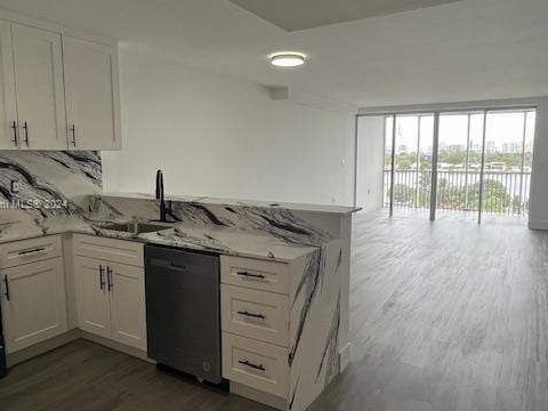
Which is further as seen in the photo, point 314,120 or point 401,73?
point 314,120

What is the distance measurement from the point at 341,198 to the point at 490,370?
21.2 feet

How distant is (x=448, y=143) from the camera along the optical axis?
28.7ft

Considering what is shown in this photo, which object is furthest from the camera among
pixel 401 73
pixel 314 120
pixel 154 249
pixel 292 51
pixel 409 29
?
pixel 314 120

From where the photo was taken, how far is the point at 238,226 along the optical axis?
2.99m

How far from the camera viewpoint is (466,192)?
29.7 ft

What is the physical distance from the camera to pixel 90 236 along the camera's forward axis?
301 cm

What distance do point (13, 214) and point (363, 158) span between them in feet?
26.8

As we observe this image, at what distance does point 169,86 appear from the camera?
4507mm

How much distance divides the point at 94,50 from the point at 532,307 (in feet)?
14.8

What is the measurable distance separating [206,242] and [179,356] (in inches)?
29.6

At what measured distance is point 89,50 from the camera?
11.1 feet

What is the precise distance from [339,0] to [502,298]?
3397 mm

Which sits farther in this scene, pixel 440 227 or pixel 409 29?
pixel 440 227

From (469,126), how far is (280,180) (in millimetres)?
4443

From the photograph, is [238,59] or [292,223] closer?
[292,223]

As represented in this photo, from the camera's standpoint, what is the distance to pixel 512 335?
10.8 ft

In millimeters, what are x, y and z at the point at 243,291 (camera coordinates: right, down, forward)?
(-171, 487, 2331)

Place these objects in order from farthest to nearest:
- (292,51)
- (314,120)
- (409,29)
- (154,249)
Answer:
(314,120), (292,51), (409,29), (154,249)

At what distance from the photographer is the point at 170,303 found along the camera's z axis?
2.62 metres

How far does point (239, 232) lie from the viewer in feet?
9.59

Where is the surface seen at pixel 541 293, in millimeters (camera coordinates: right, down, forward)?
(2720, 899, 4180)

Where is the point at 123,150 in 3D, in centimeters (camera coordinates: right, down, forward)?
(-147, -54, 403)
